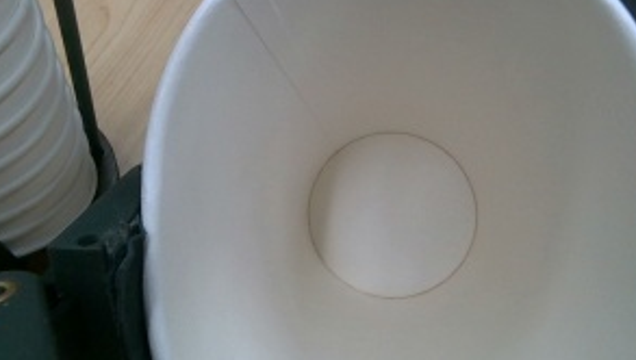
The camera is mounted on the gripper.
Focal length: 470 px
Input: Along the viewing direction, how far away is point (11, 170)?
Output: approx. 16.7 cm
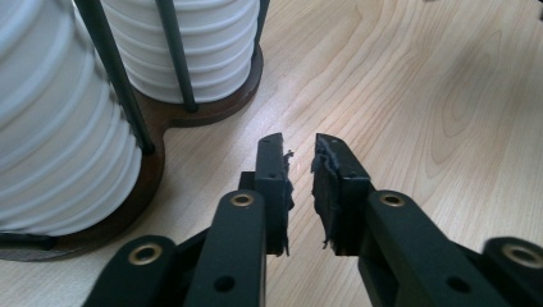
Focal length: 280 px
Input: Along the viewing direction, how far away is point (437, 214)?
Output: approx. 19.0 cm
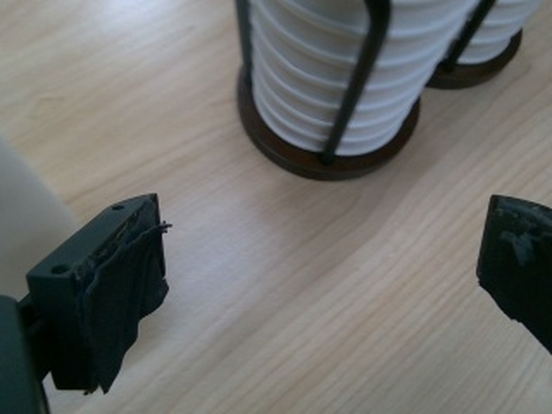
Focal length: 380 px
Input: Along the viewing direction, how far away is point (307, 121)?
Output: approx. 17.4 cm
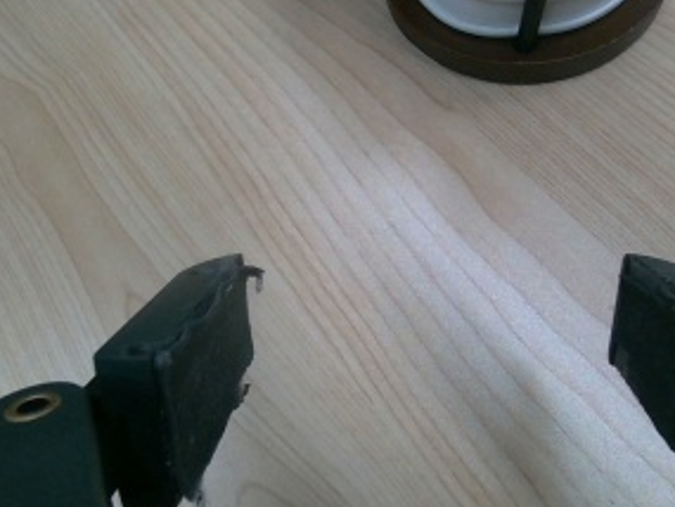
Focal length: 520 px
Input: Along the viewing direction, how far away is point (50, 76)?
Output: approx. 22.9 cm
